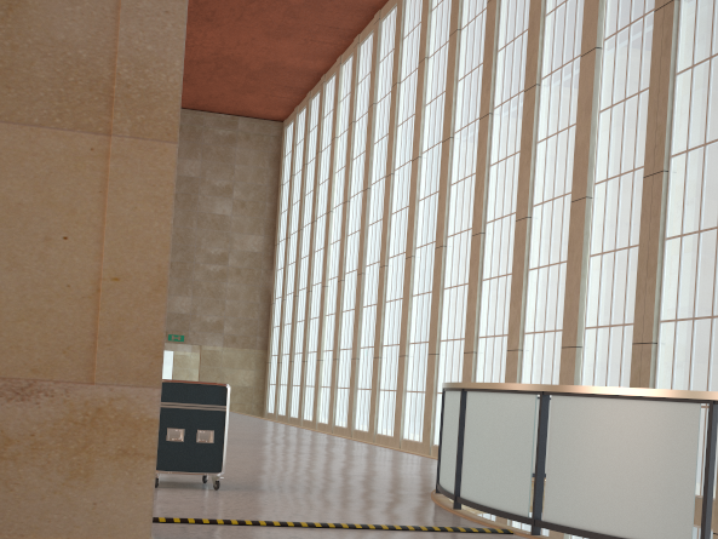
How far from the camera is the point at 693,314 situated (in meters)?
20.6

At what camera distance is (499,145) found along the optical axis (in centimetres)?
3128

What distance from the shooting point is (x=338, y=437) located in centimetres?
3524

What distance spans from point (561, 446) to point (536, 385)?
81cm

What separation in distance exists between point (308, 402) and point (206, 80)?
18010mm

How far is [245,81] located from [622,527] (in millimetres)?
48848

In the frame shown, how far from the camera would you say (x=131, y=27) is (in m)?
9.20

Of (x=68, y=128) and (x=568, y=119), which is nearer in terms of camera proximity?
(x=68, y=128)

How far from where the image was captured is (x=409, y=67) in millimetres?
40970

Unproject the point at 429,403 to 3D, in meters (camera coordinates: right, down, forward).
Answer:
(2.28, 4.36, 34.53)

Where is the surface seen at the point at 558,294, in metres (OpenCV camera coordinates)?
(4.92, 0.64, 26.43)

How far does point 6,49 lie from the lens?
29.4ft

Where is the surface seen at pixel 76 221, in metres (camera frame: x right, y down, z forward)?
(-2.33, -0.39, 8.96)

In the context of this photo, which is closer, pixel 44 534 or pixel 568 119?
pixel 44 534

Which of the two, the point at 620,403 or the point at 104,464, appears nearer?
the point at 104,464

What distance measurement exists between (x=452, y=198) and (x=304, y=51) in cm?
1937

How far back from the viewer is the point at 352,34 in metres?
48.8

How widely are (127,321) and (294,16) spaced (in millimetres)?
39710

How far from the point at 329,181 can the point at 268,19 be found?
315 inches

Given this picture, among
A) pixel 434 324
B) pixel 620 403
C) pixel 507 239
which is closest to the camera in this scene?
pixel 620 403

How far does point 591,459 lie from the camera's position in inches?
449

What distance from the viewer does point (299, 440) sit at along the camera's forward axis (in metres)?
31.8

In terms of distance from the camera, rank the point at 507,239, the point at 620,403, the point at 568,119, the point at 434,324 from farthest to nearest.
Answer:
the point at 434,324 → the point at 507,239 → the point at 568,119 → the point at 620,403
